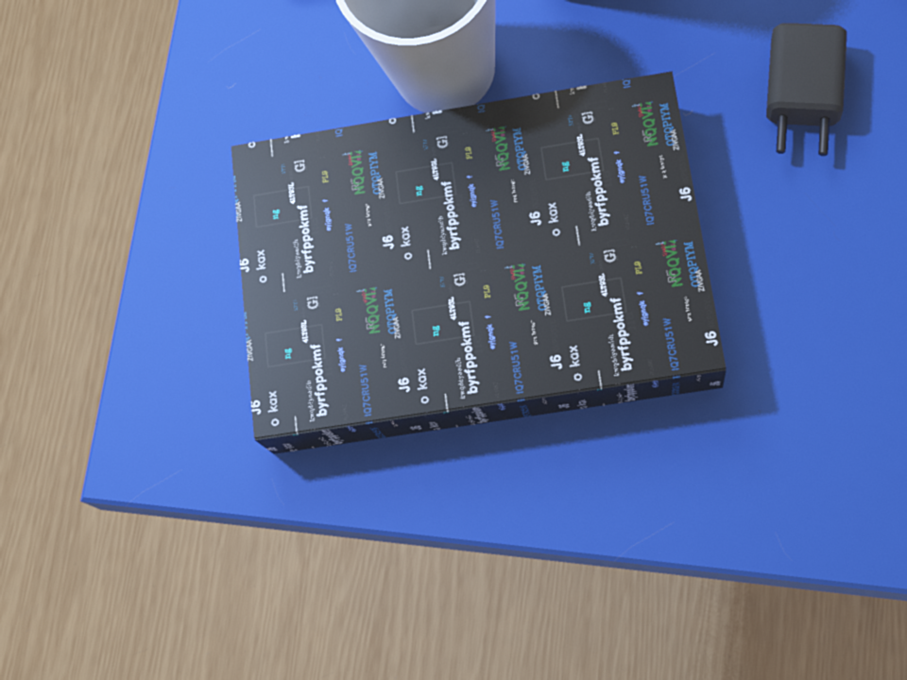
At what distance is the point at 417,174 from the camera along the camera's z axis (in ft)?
2.11

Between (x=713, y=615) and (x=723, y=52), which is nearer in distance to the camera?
(x=723, y=52)

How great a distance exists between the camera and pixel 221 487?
651 millimetres

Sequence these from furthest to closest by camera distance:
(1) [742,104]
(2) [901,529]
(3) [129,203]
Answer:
1. (3) [129,203]
2. (1) [742,104]
3. (2) [901,529]

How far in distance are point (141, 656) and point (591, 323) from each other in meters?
0.97

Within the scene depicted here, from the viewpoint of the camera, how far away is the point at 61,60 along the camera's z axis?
1652 millimetres

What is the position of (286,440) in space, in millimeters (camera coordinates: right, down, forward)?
(-75, 45, 629)

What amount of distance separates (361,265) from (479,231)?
5.6 centimetres

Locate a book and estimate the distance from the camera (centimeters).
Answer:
[473,266], 62.8 centimeters

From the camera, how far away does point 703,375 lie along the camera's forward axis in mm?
605

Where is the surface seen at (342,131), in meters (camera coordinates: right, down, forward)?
(-0.052, -0.097, 0.655)

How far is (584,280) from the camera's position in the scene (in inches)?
24.38

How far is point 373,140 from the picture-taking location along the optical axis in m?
0.65

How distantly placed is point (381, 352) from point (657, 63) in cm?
19.8

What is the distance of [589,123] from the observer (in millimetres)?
639

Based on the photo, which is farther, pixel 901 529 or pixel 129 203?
pixel 129 203

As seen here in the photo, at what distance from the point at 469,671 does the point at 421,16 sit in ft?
2.83

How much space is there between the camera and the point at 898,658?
134.6 cm
